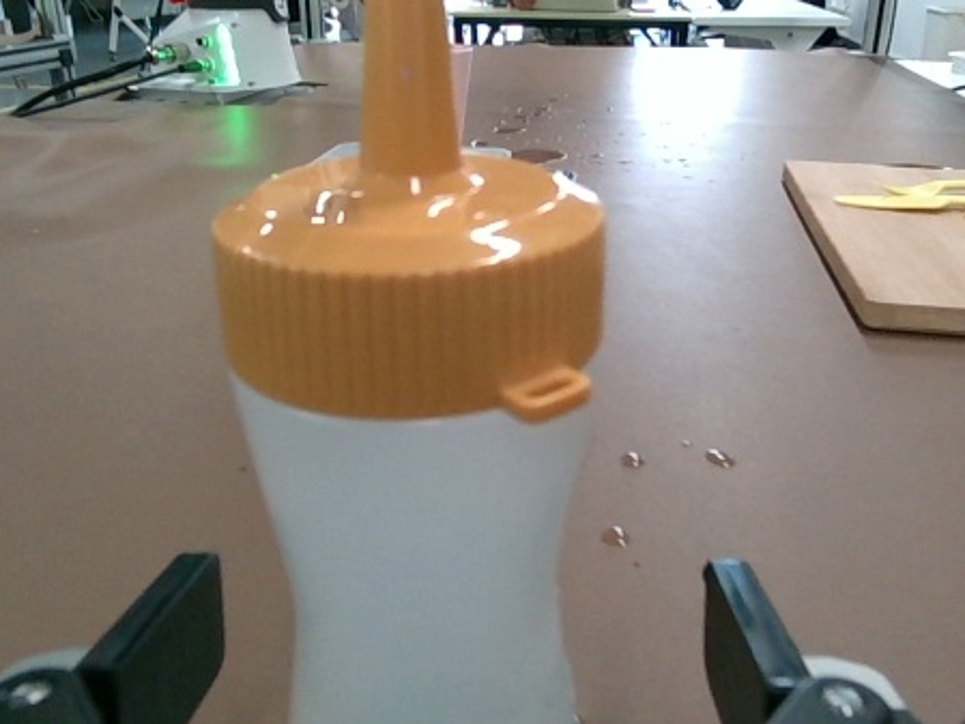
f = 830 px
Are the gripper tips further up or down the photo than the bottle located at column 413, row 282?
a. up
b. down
b.
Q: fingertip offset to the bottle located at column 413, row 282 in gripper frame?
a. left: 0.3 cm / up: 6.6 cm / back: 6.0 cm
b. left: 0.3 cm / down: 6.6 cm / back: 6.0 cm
a.
